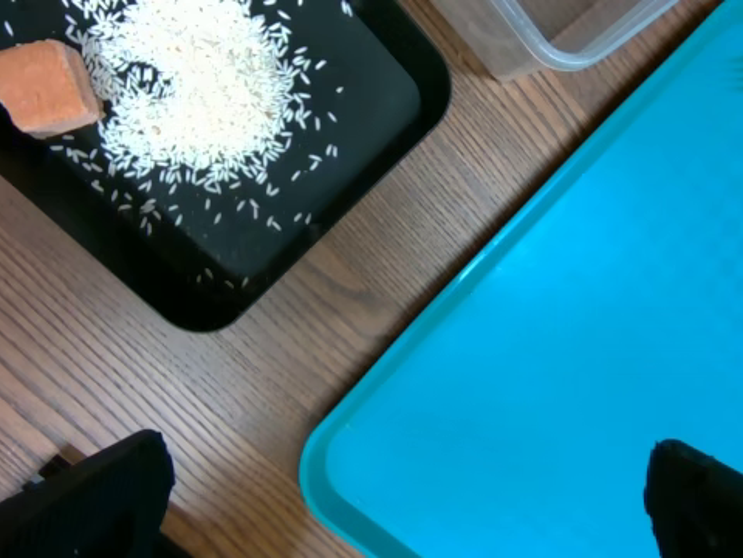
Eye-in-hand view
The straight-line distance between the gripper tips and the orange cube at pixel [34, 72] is 26 cm.
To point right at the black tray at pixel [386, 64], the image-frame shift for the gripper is up.
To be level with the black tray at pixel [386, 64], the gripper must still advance 22 cm.
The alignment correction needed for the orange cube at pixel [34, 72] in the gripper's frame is 18 cm to the left and 6 cm up.
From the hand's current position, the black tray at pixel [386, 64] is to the left.
